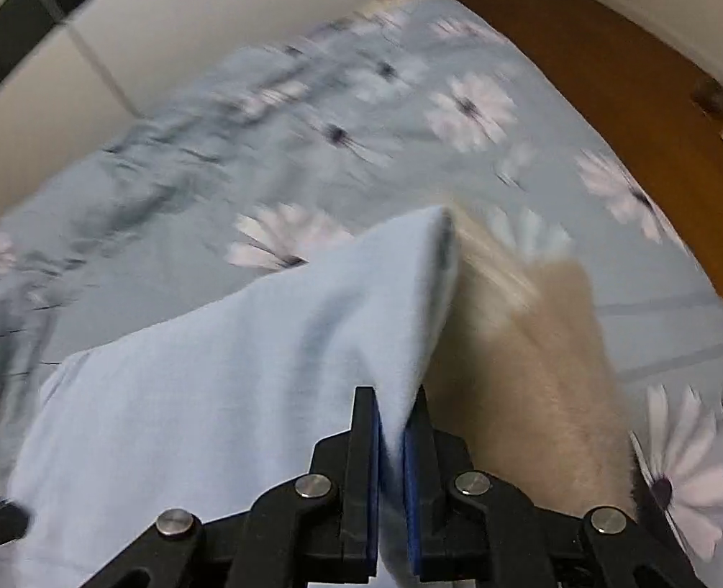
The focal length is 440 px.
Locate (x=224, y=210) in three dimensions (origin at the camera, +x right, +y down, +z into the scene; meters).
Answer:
(-0.234, -0.140, 0.717)

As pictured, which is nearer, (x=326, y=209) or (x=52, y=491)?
(x=52, y=491)

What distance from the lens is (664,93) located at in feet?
3.516

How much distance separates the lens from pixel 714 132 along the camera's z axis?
93.5cm

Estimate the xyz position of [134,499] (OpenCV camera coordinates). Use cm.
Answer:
(-9.3, 8.3, 14.8)

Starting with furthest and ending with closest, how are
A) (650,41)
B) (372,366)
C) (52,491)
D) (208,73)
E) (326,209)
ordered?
(650,41)
(208,73)
(326,209)
(52,491)
(372,366)

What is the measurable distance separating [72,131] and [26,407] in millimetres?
1252

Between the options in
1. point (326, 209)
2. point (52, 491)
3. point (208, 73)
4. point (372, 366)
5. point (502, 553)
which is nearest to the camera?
point (502, 553)

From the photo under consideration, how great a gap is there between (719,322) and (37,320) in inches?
47.34

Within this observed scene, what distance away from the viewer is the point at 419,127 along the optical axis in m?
0.595

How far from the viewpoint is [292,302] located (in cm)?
15.7

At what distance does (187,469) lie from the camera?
14.4cm

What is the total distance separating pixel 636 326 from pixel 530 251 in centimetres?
12.9

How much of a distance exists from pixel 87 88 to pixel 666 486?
191.9cm

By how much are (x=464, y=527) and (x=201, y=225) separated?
75.1 centimetres

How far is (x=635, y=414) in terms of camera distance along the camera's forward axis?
319mm

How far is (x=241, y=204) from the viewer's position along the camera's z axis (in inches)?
26.75

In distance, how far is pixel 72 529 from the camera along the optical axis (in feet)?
0.505

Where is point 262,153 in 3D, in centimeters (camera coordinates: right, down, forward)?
(-17.3, -24.2, 73.0)

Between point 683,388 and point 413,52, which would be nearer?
point 683,388

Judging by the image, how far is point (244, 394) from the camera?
0.488ft

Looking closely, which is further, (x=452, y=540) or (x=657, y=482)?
(x=657, y=482)

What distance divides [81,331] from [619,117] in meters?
1.514
